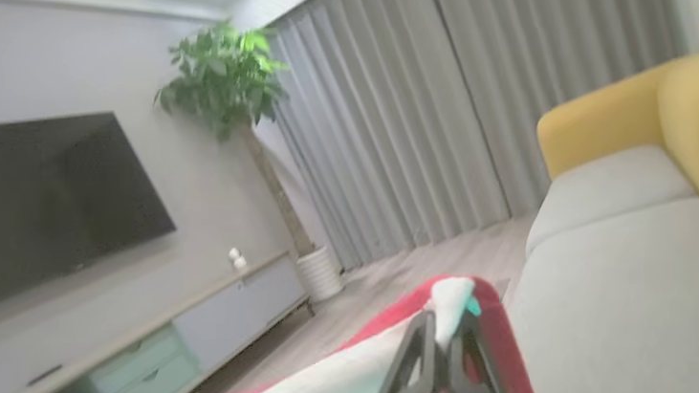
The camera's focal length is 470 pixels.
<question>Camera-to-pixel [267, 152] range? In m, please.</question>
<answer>3.99 m</answer>
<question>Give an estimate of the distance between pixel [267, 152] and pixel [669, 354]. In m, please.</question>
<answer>3.62 m</answer>
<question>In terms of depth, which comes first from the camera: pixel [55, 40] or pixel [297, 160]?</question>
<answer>pixel [55, 40]</answer>
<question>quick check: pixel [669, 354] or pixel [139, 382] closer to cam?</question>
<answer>pixel [669, 354]</answer>
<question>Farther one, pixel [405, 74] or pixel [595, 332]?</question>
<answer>pixel [405, 74]</answer>
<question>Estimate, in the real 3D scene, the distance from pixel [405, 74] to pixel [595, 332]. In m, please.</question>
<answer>3.28 m</answer>
